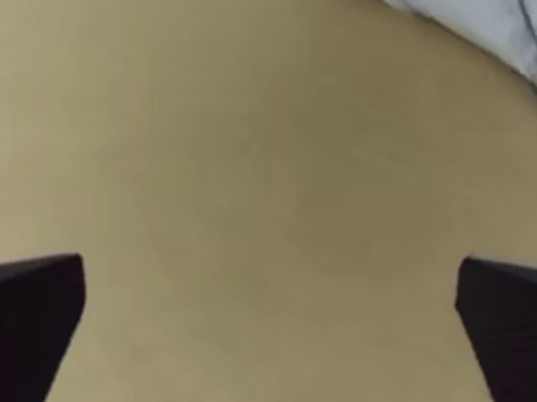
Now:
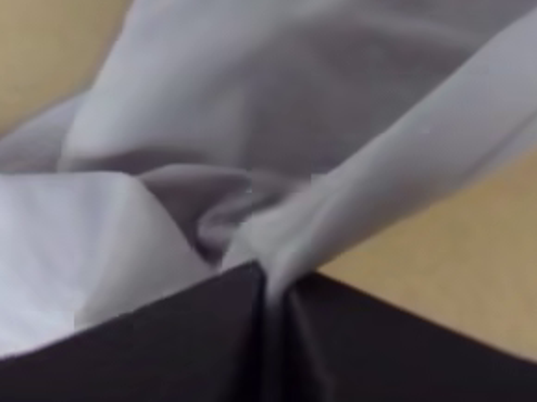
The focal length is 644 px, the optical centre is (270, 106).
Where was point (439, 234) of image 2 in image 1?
[512, 184]
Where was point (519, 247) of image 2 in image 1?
out of view
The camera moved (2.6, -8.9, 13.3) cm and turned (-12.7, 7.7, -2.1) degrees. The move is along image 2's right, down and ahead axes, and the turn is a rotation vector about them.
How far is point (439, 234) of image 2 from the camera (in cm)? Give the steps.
Match in image 1: (512, 184)
Lens distortion: too large to triangulate
Estimated depth ≈ 26.5 cm
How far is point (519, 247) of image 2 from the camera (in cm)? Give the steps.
Match in image 1: out of view, so can't triangulate
Estimated depth ≈ 27.7 cm
